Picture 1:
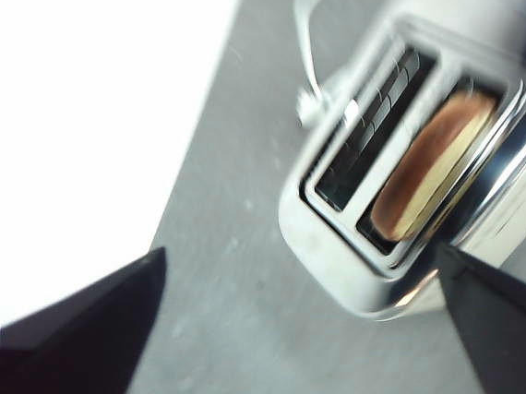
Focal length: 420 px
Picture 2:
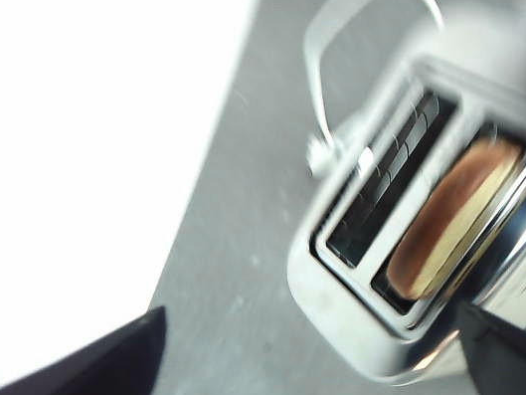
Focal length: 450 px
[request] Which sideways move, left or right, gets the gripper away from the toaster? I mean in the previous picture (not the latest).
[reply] left
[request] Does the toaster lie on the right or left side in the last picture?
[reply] right
